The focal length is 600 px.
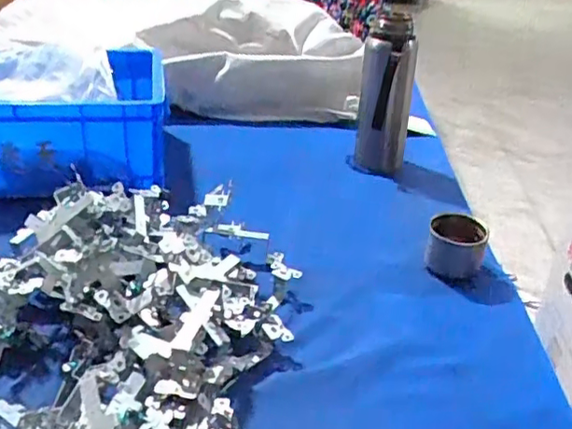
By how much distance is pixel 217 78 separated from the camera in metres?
1.015

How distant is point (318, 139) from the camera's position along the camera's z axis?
1096 mm

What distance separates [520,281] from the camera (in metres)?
1.883

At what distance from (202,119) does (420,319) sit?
57.6cm

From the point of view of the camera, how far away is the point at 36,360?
0.509 m

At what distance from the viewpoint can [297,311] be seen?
590mm

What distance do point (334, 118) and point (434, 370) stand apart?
64.5 centimetres

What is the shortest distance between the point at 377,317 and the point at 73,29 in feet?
2.872

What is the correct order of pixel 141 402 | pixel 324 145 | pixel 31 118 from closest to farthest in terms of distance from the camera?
pixel 141 402
pixel 31 118
pixel 324 145

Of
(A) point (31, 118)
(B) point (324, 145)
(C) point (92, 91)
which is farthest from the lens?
(B) point (324, 145)

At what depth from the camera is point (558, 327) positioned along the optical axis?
1196 mm

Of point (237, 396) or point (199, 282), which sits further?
point (199, 282)

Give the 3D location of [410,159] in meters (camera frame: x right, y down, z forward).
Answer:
(0.216, -0.097, 1.051)

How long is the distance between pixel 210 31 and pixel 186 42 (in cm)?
6.3

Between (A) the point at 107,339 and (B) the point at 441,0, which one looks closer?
(A) the point at 107,339

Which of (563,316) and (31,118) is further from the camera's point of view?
(563,316)

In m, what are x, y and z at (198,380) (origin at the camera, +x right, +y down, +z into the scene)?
(-0.066, 0.125, 0.455)

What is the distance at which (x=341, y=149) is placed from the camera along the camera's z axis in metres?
1.140

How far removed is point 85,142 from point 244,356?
0.346 meters

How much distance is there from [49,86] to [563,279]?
101.8 cm

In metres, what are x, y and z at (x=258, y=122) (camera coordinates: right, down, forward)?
(-0.048, -0.158, 1.038)

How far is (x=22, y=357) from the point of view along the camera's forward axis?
50.4 cm

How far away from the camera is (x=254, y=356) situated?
1.728 ft
